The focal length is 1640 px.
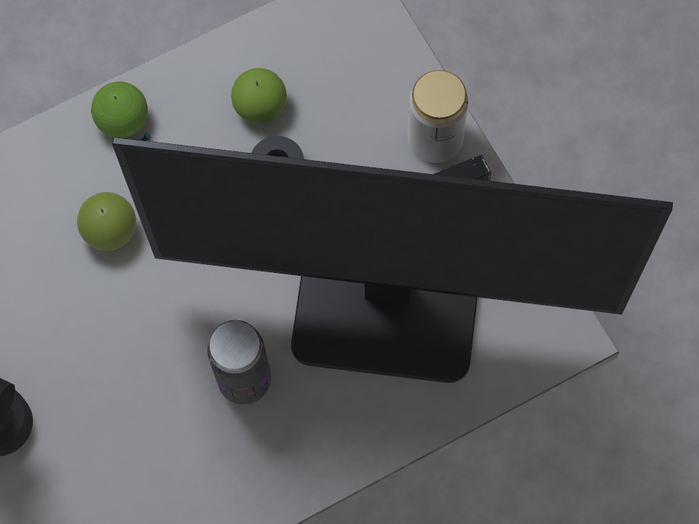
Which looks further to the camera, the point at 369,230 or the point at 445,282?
the point at 445,282

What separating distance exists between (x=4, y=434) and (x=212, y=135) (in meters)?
0.46

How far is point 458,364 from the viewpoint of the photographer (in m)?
2.00

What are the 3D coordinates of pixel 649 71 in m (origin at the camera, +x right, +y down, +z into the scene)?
(0.536, -0.340, 2.932)

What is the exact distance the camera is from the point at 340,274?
1912 millimetres

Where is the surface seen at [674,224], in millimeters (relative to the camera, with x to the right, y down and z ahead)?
(561, -65, 2836)

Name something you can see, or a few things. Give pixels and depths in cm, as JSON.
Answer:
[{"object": "jar", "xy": [437, 116], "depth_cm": 196.7}]

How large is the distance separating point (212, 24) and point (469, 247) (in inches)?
52.32

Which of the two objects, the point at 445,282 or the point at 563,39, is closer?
the point at 445,282

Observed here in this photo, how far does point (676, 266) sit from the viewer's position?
2.81 meters

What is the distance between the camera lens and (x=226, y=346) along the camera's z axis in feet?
6.11

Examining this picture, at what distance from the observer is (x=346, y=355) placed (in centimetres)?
200.1

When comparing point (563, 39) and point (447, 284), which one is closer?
point (447, 284)

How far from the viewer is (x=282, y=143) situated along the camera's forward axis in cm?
208.5

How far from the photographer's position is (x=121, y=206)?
2.02m

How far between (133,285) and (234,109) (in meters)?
0.26

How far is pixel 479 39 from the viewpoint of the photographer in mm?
2958

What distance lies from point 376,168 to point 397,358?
440 mm
